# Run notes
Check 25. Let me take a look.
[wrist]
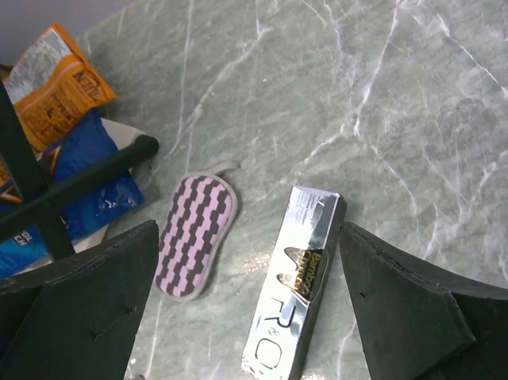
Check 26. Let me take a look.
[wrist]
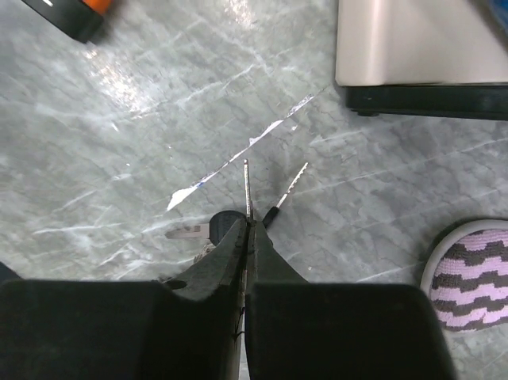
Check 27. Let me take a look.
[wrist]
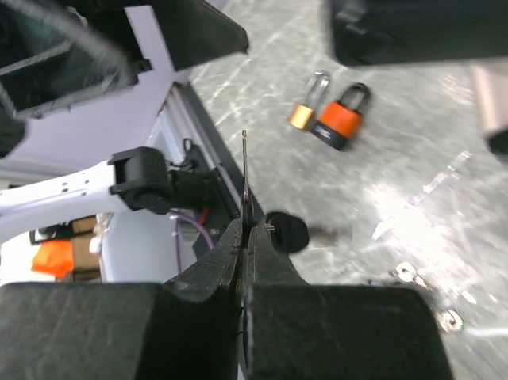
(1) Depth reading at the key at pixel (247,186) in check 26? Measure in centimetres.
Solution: 18.5
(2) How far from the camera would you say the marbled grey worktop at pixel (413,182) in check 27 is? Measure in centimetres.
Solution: 28.4
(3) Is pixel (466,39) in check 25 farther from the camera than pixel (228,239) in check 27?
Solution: Yes.
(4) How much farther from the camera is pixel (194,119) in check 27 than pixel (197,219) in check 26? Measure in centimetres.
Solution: 41.7
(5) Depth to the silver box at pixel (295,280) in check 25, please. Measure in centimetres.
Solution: 28.9
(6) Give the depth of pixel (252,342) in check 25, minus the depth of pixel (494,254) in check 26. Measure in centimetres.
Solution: 9.1
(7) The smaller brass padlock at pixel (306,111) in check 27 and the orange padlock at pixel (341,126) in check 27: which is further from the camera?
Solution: smaller brass padlock
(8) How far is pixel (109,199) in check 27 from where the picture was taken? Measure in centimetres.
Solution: 41.9
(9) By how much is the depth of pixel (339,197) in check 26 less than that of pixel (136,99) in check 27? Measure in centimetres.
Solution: 48.2
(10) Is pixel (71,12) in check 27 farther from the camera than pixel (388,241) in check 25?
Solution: No.
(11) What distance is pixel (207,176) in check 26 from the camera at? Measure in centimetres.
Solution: 18.5
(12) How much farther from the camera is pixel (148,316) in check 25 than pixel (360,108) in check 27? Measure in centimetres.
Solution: 5.3
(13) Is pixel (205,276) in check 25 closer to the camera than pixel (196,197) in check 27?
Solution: Yes.
